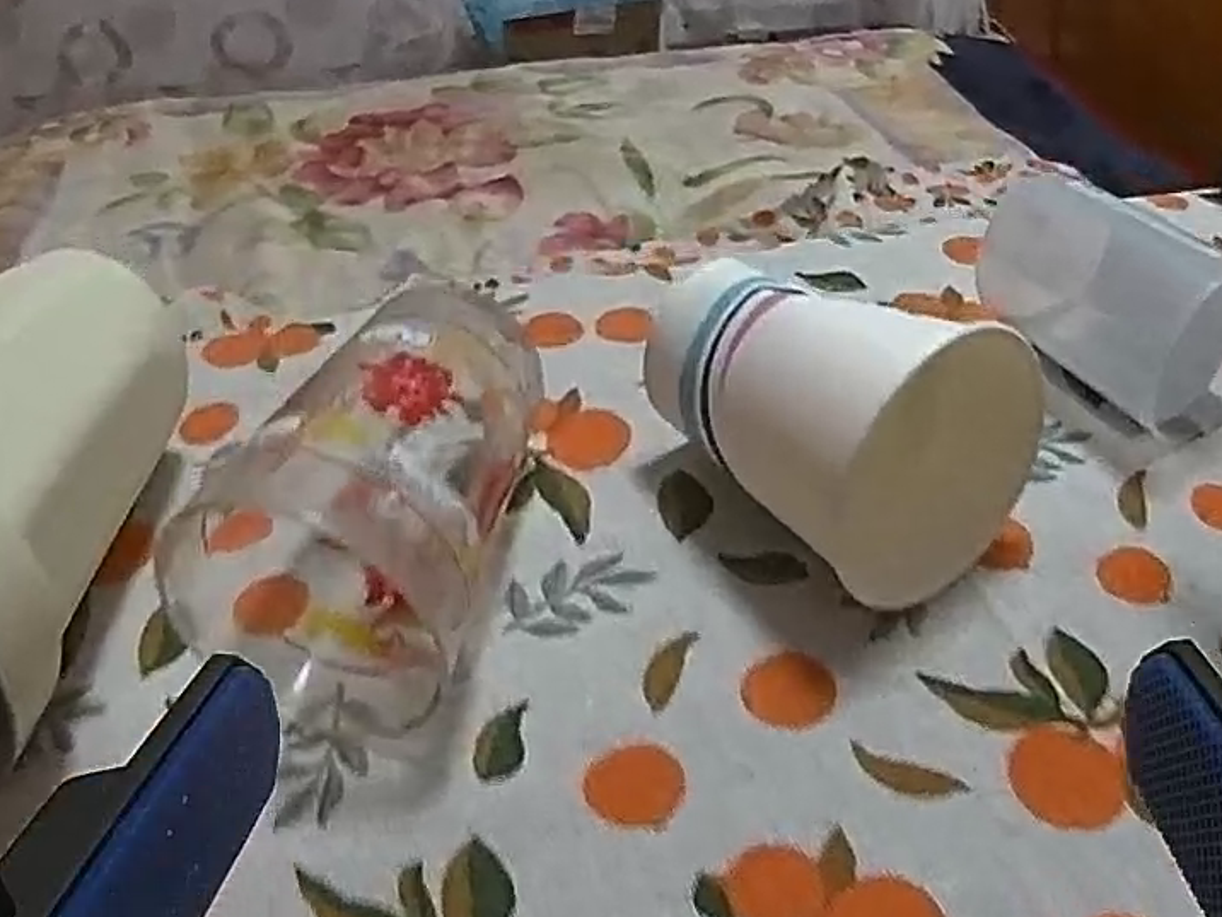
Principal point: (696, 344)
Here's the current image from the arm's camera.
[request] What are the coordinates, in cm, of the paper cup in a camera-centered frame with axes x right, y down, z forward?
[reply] [2.9, 1.4, 21.5]
